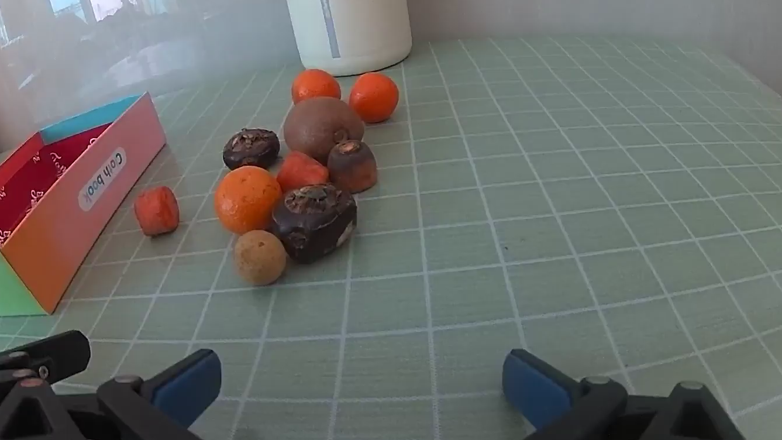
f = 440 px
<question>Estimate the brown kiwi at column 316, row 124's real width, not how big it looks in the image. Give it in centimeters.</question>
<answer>approximately 4.8 cm</answer>
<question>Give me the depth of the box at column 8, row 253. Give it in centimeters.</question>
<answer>approximately 20.0 cm</answer>
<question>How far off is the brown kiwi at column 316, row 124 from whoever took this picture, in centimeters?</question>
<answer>approximately 27.2 cm</answer>
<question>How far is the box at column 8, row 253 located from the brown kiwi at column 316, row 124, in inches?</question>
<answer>approximately 8.5 in</answer>
